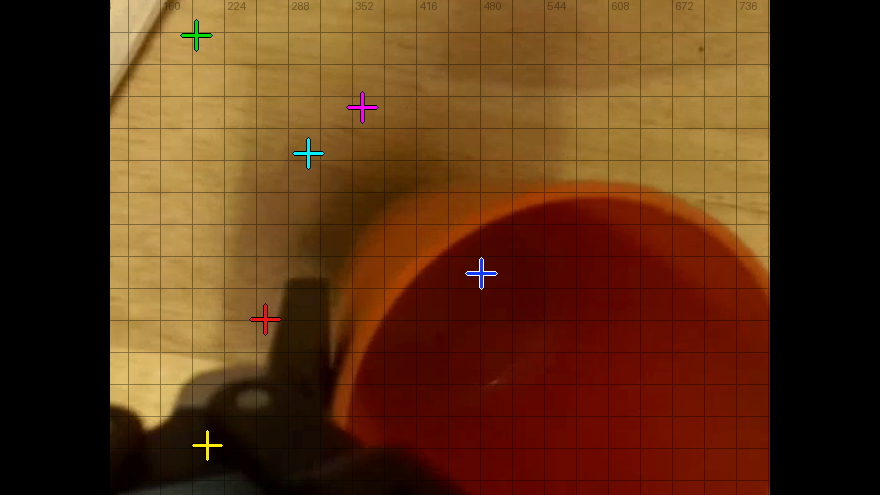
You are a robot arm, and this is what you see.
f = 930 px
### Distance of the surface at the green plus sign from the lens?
0.212 meters

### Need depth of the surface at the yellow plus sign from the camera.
0.115 meters

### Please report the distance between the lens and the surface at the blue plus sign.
0.226 meters

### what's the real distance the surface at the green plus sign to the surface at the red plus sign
0.070 meters

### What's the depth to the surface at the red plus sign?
0.228 meters

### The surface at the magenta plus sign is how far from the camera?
0.221 meters

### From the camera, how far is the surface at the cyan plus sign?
0.222 meters

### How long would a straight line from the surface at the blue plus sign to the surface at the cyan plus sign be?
0.051 meters

